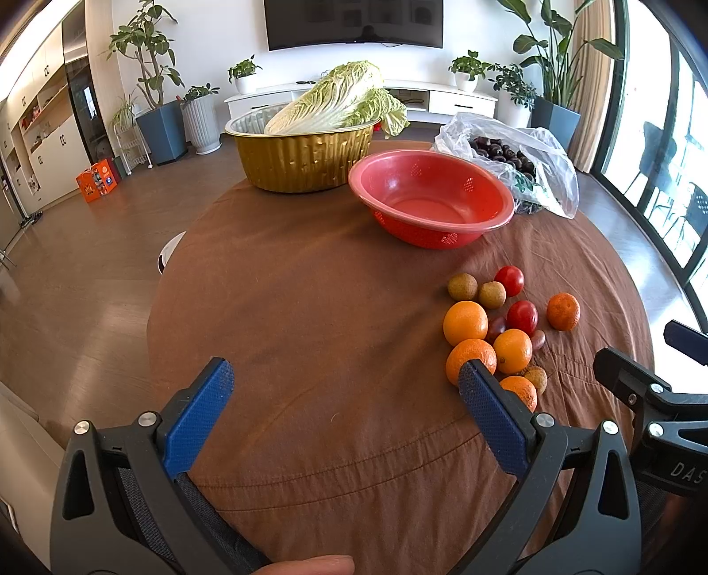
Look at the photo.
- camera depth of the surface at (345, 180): 0.388 meters.
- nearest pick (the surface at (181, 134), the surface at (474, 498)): The surface at (474, 498).
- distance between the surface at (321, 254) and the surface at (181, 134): 2.430 meters.
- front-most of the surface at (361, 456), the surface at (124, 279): The surface at (361, 456).
